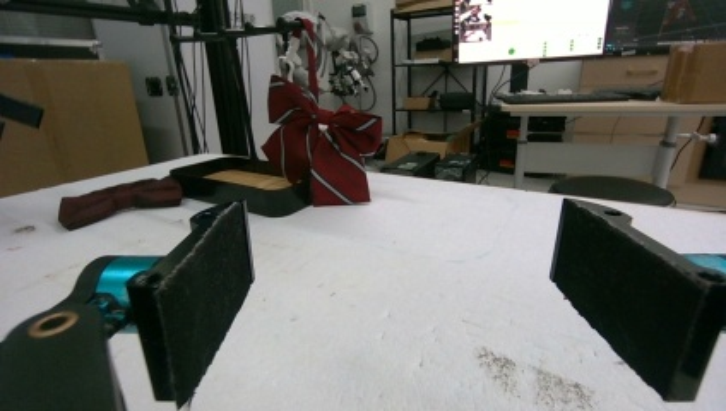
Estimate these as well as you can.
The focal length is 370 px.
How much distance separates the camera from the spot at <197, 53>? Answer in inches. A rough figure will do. 55in.
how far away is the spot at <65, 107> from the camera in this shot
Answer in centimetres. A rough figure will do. 162cm.
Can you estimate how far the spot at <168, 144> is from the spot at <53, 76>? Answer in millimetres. 627mm.
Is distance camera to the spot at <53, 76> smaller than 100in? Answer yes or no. Yes.
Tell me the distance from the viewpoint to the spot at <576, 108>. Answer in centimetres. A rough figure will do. 127cm.
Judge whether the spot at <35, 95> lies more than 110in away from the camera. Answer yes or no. No.
